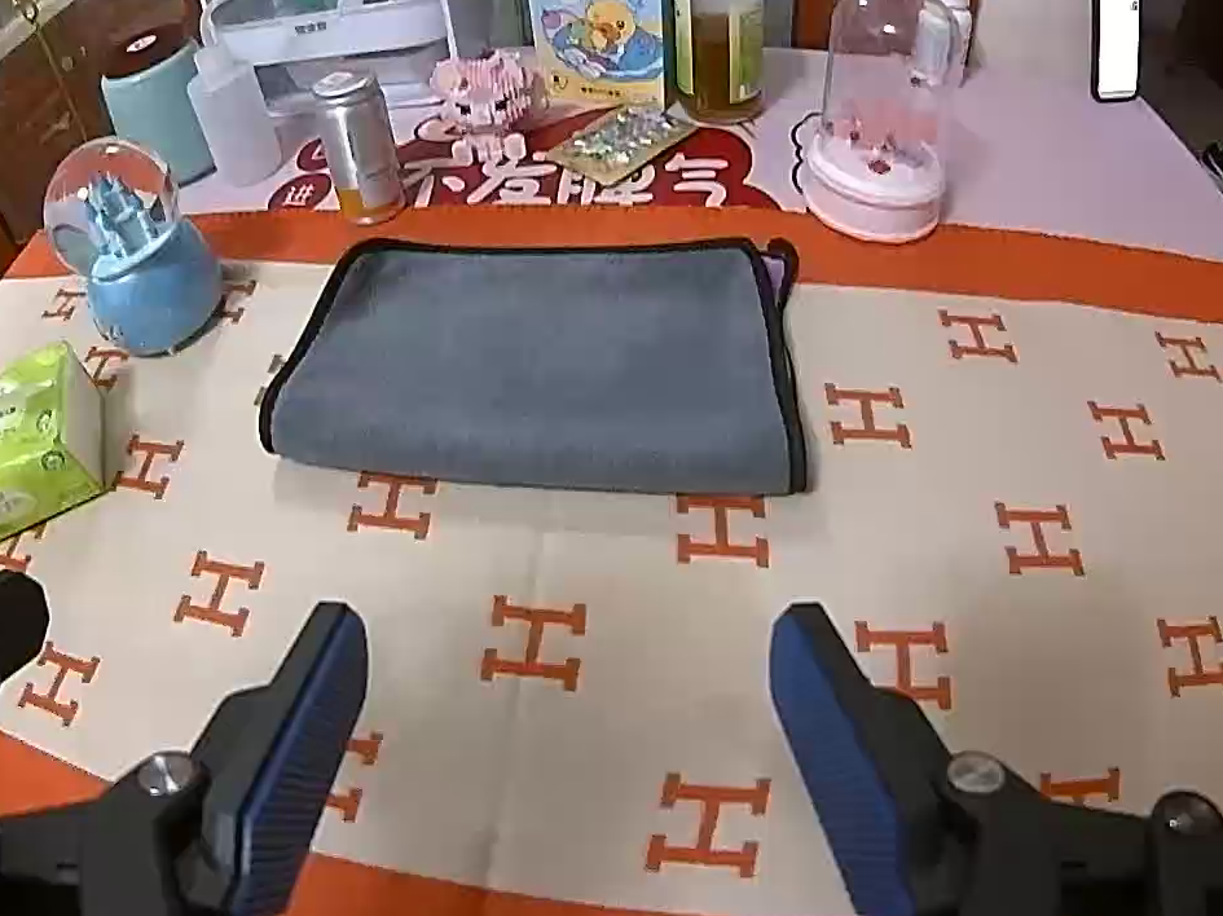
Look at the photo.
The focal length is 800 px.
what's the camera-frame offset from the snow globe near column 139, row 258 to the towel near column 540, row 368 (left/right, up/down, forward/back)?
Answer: Right by 0.268 meters, then down by 0.076 meters, then back by 0.013 meters.
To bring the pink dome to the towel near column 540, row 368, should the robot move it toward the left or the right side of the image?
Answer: Left.
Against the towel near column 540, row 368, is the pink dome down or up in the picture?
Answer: Up.
